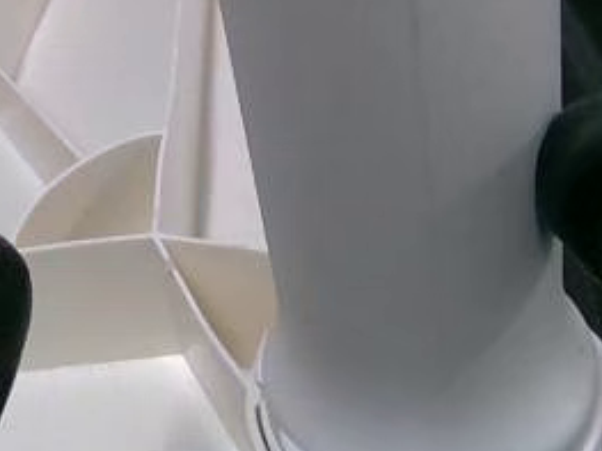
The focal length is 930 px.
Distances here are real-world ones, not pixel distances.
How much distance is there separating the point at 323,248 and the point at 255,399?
1.46 inches

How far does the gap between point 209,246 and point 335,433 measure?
0.166ft

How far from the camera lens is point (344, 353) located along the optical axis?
106 millimetres

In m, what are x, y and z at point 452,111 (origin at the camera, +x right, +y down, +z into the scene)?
(0.014, -0.011, 0.090)

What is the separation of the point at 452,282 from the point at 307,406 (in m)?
0.03

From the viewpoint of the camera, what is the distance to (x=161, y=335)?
0.17 metres

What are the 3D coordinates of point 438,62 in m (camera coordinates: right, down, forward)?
(0.013, -0.015, 0.087)

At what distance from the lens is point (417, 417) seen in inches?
4.23

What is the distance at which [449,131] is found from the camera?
3.58 inches

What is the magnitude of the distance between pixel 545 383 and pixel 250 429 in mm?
40

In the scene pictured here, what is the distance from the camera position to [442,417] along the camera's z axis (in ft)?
0.35

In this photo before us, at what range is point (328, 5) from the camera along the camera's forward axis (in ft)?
0.28

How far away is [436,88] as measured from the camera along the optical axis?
0.09 metres

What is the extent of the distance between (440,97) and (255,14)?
0.02 m

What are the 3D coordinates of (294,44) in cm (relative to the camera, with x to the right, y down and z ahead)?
(-0.1, -1.7, 8.8)

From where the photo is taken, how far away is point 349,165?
9.3cm

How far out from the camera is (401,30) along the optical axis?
8.5 cm

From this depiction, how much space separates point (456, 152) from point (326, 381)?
0.107ft
